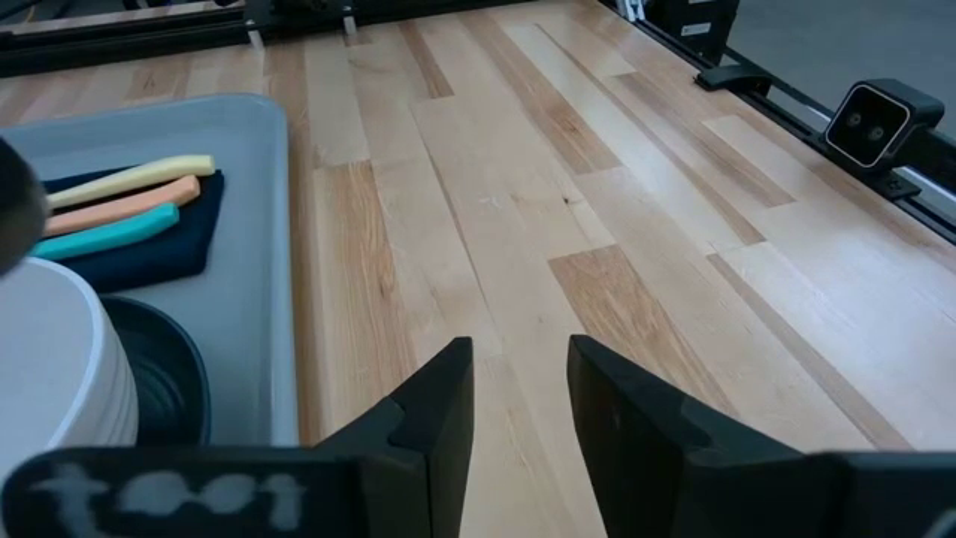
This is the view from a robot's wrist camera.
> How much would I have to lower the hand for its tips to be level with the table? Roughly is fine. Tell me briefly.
The tool tip's height over the table is 11 centimeters.
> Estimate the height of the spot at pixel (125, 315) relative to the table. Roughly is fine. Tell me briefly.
Relative to the table, the height of the spot at pixel (125, 315) is 3 centimeters.
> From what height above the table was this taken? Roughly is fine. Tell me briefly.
The lens's height over the table is 20 centimeters.
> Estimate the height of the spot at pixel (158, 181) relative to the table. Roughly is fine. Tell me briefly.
The spot at pixel (158, 181) is 2 centimeters above the table.
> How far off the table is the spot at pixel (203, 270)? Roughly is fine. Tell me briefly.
Relative to the table, the height of the spot at pixel (203, 270) is 0 centimeters.
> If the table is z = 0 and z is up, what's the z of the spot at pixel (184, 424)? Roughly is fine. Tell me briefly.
The spot at pixel (184, 424) is 2 centimeters above the table.
